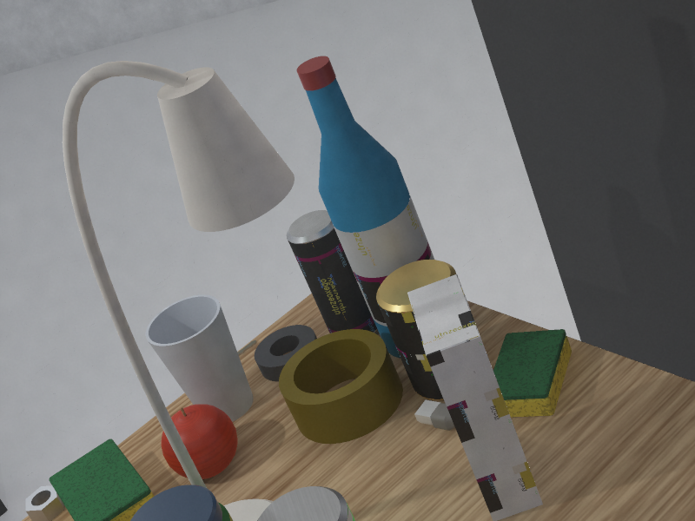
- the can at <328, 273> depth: 1.2 m
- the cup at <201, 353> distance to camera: 1.2 m
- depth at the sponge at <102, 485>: 1.1 m
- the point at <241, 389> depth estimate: 1.2 m
